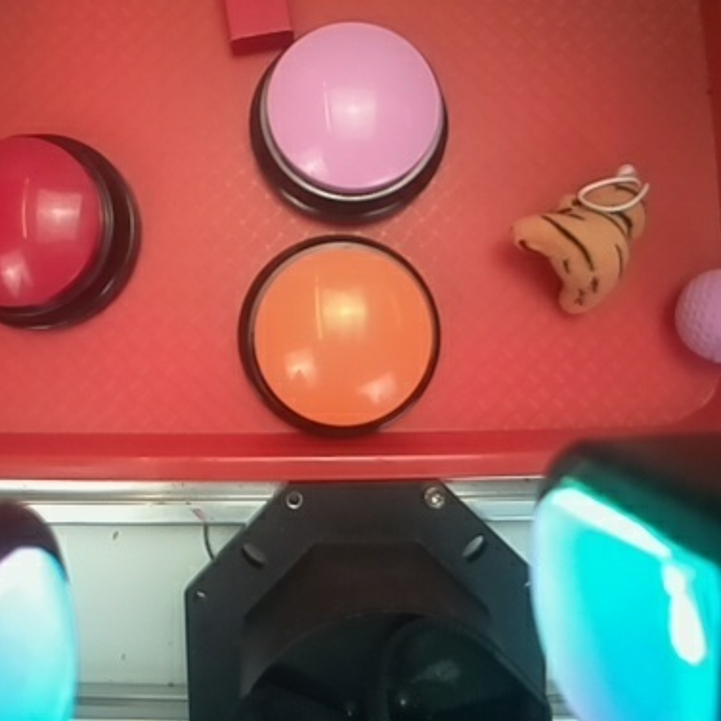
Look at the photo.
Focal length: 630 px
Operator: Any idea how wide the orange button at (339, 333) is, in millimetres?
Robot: Around 80 mm.
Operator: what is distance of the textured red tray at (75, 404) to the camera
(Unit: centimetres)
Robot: Around 28.0 cm.
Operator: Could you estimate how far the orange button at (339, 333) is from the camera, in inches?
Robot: Around 9.8 in.
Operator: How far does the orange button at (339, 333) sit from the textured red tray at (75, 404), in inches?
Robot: Around 4.9 in.
